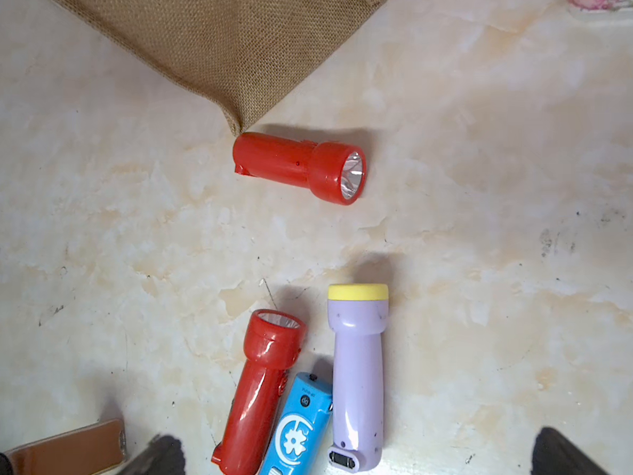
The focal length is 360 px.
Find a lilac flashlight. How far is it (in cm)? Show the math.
Location: (358, 303)
Endpoints: (333, 378), (383, 378)
Span in pixels = 383 - 333 = 50 px
Physical span ~ 3.6 cm
Depth = focal length * physical span / span in pixels = 360 * 3.6 / 50 = 25.9 cm
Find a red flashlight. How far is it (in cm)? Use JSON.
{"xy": [276, 332], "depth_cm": 27.2}
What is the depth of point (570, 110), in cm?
26.0
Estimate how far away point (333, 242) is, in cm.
31.3
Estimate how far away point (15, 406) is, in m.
0.432
